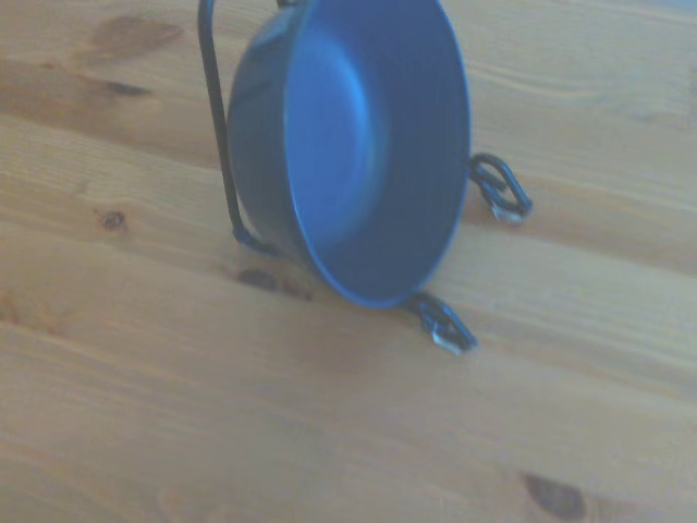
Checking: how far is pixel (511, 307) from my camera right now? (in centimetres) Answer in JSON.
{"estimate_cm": 31.0}
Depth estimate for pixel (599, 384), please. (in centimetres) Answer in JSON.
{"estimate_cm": 29.4}
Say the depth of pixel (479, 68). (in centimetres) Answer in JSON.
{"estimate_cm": 36.7}
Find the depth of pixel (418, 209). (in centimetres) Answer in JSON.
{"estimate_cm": 31.3}
